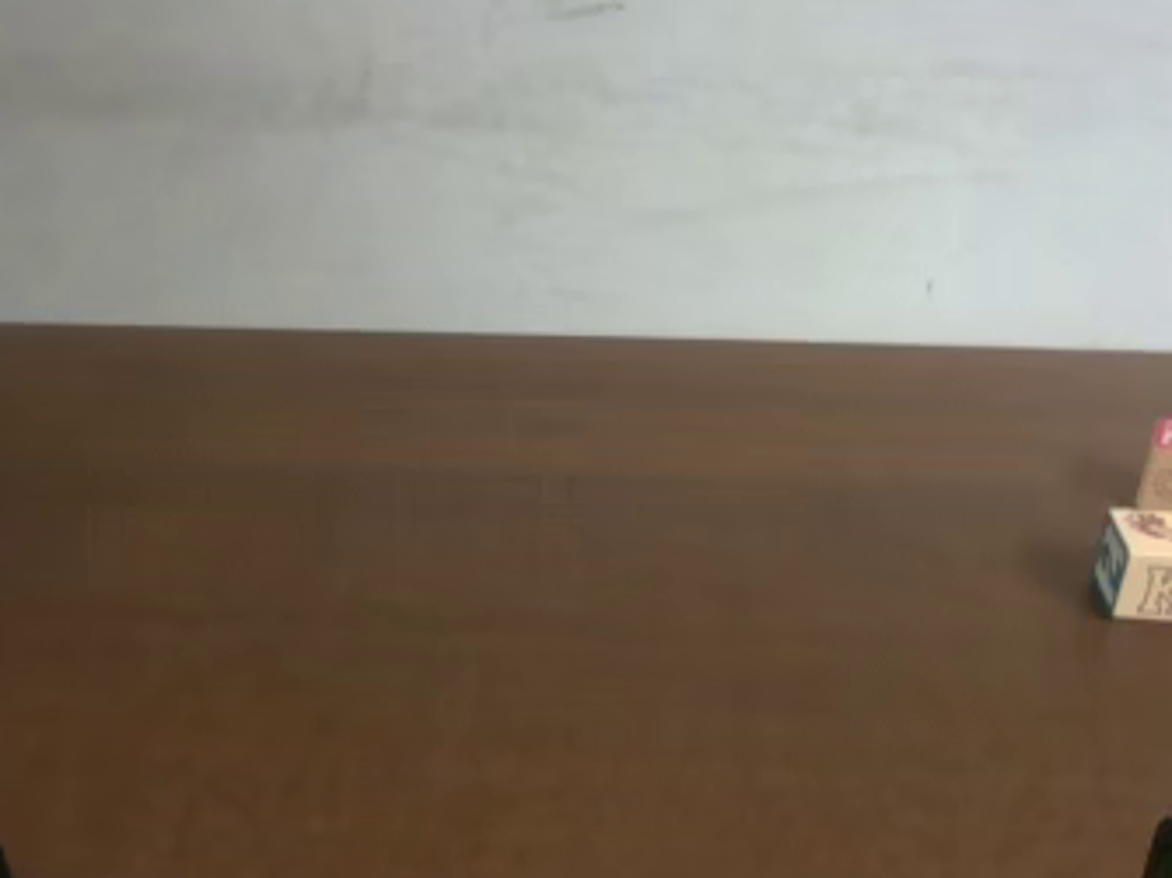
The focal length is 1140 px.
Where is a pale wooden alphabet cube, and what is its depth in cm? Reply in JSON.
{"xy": [1156, 571], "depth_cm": 39.5}
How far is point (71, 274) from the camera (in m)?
0.634
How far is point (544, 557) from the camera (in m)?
0.445
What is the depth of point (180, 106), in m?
0.584
